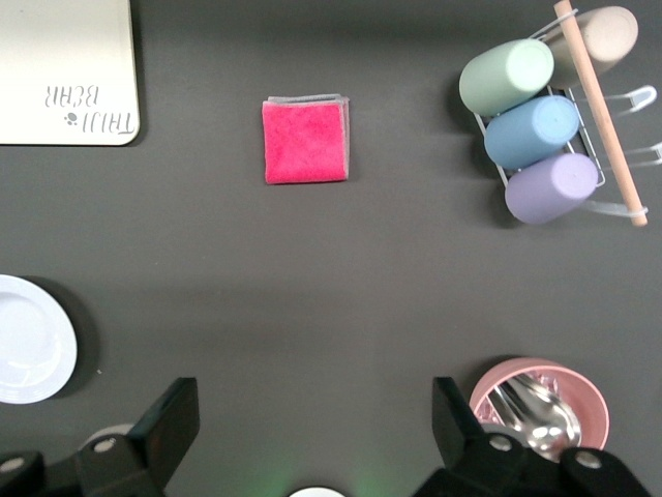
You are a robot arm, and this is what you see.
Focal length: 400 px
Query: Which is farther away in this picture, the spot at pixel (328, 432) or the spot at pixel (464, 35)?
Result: the spot at pixel (328, 432)
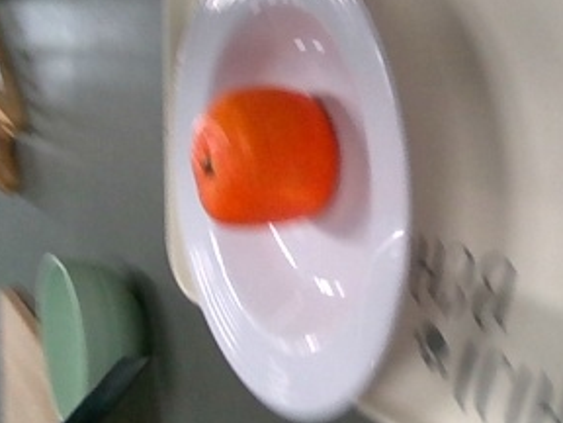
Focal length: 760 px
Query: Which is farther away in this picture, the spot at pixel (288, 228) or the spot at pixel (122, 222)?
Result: the spot at pixel (122, 222)
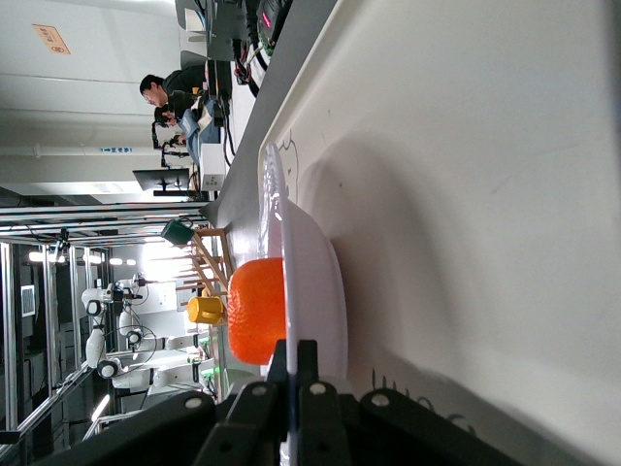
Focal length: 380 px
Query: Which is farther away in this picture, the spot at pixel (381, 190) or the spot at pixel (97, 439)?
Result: the spot at pixel (381, 190)
